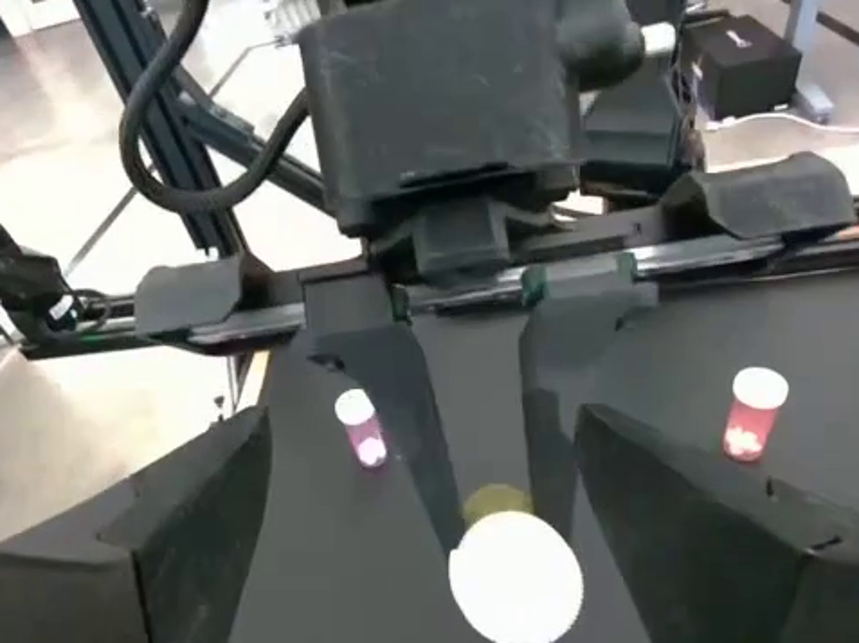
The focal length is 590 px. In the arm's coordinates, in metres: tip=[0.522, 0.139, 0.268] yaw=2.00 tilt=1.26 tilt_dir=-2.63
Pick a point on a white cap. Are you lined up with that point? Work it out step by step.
White cap: pixel (757, 386)
Going straight down, the gripper lands at: (454, 530)
Error right in the picture: about 0.171 m
Error up in the picture: about 0.168 m
Picture right, in the arm's axes = (cos(yaw), sin(yaw)) = (cos(2.00), sin(2.00)) = (-0.416, 0.909)
Picture up, in the arm's axes = (-sin(yaw), cos(yaw)) = (-0.909, -0.416)
Move = error right * picture right + error up * picture up = 0.171 * (-0.416, 0.909) + 0.168 * (-0.909, -0.416) = (-0.224, 0.086) m
New position = tip + move = (0.522, 0.139) + (-0.224, 0.086) = (0.298, 0.225) m
Distance to move = sqrt((-0.224)^2 + 0.086^2) = 0.240 m
Lined up (within 0.02 m)? 0.240 >= 0.02, so no
